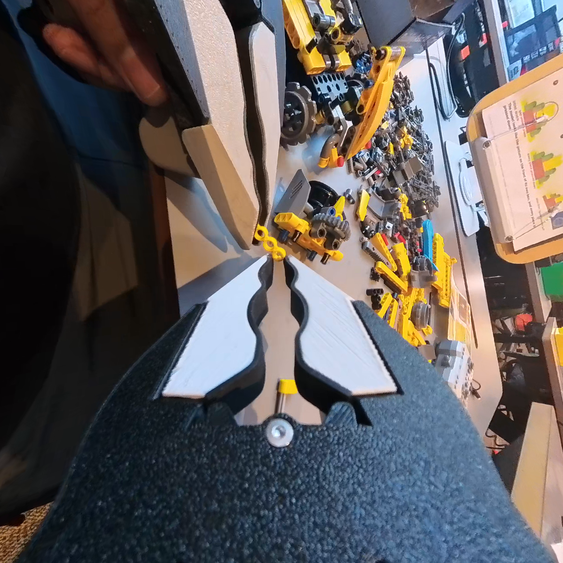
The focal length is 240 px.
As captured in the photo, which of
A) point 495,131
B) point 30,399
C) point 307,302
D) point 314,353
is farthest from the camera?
point 495,131

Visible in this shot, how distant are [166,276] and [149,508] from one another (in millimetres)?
119

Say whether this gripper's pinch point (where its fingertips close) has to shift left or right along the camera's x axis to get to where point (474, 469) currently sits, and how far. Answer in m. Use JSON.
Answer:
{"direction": "right", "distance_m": 0.041}

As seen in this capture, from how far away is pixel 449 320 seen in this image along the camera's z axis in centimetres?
35.9

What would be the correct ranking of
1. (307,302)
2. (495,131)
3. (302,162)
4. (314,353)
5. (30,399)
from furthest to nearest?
1. (495,131)
2. (302,162)
3. (30,399)
4. (307,302)
5. (314,353)

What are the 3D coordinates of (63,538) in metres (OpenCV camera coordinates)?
(-0.036, 0.042, 0.038)

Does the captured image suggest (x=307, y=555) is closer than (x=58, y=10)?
Yes

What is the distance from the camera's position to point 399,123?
14.08 inches

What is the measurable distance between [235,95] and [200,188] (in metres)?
0.07

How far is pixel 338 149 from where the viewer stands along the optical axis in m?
0.21

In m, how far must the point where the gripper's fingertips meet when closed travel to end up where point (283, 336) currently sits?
0.06

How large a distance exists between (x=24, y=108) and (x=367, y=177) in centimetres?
28.6

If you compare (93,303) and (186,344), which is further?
(93,303)

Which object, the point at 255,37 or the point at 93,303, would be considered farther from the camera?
the point at 93,303

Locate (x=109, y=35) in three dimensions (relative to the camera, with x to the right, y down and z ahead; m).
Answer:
(-0.062, -0.088, 0.084)

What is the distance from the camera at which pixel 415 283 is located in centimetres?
31.1

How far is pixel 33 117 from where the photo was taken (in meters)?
0.12

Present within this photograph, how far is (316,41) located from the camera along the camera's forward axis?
17.0cm

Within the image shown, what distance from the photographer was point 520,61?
156.0cm

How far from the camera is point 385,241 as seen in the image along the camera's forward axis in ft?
0.95

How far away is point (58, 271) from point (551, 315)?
310.9 centimetres

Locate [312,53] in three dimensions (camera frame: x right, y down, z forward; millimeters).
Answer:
(24, -172, 178)

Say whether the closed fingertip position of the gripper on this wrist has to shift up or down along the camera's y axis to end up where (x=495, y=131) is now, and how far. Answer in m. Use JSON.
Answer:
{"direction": "up", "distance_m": 0.258}

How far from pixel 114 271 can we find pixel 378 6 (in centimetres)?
46.4

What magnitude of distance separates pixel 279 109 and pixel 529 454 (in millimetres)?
629

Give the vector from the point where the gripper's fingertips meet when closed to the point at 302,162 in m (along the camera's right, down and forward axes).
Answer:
(0.019, -0.095, 0.064)

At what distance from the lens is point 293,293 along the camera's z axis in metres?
0.11
